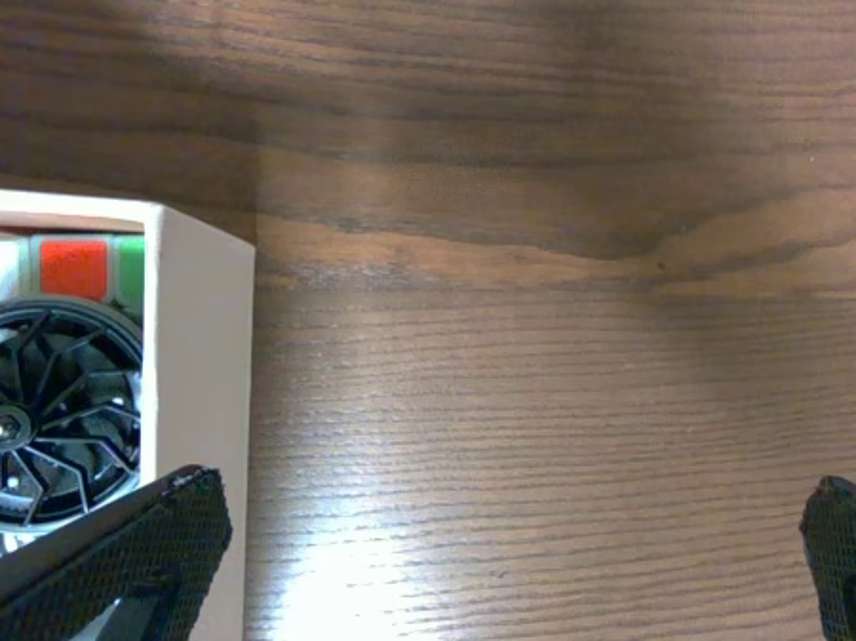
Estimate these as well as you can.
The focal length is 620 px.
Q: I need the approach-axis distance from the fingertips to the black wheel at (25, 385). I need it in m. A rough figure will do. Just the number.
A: 0.04
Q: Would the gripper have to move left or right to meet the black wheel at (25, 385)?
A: left
